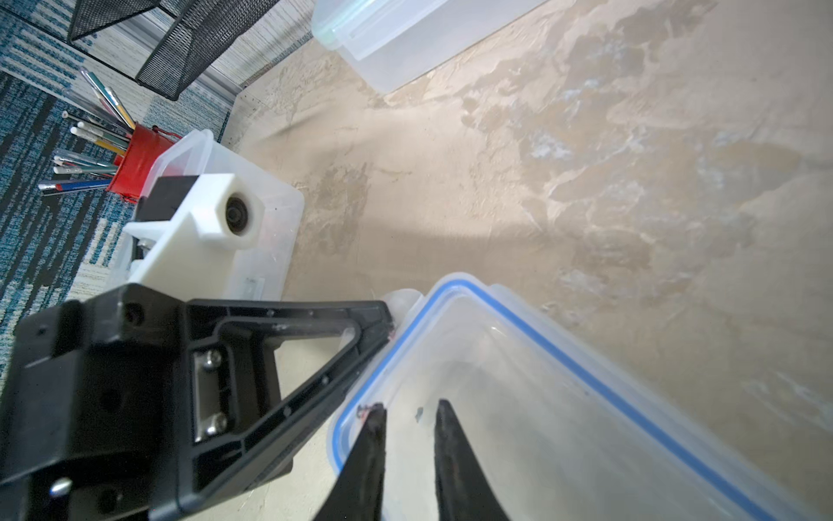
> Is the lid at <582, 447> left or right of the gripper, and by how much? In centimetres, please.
right: 6.9
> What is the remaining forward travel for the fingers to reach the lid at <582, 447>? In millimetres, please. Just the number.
12
